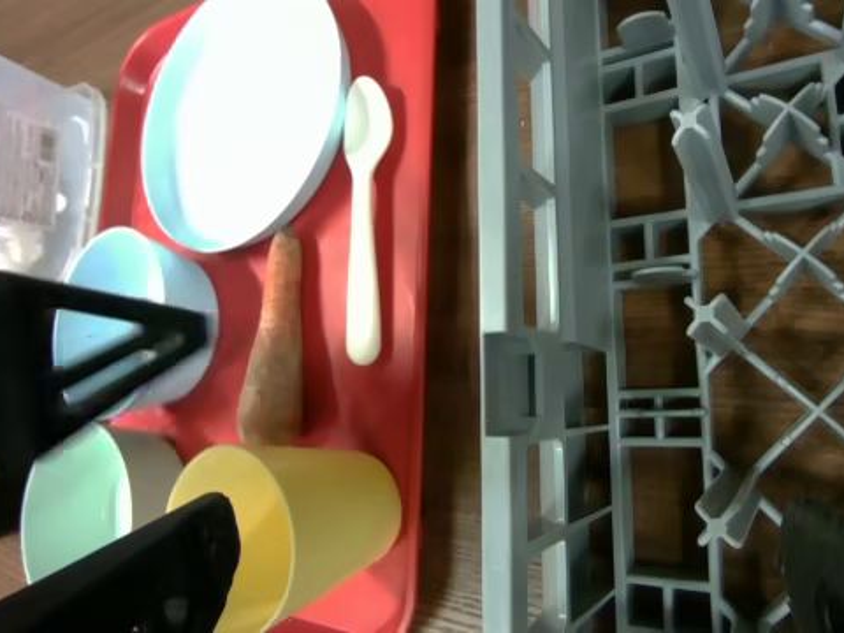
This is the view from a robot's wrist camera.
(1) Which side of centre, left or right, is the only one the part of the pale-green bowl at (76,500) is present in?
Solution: left
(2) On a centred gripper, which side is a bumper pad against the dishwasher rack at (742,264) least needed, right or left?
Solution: left
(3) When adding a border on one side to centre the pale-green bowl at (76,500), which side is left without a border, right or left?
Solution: right
